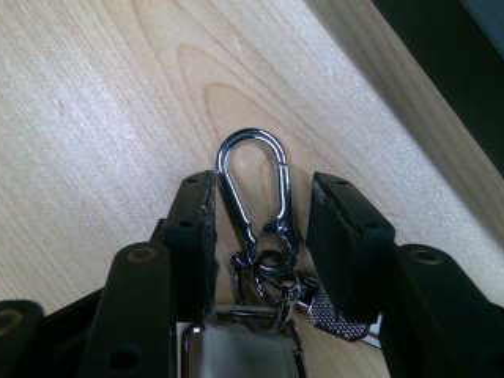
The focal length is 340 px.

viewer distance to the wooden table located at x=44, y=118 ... 4.3 inches.
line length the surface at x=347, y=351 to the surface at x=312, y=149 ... 2.6 inches.
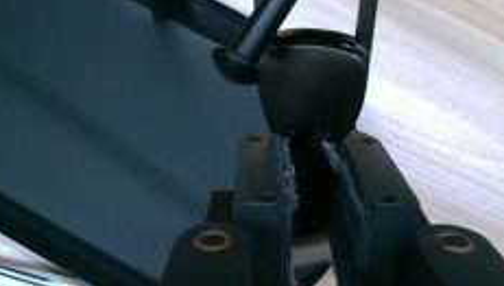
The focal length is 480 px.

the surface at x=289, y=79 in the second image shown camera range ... 3.8 inches.
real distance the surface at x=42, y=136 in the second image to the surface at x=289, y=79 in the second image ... 8.4 inches.
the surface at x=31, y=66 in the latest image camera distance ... 10.8 inches.
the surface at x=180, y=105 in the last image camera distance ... 10.6 inches.
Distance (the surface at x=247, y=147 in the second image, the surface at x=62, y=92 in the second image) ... 8.1 inches.
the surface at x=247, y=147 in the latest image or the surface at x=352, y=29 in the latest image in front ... The surface at x=247, y=147 in the latest image.
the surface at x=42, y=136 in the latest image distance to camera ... 10.6 inches.
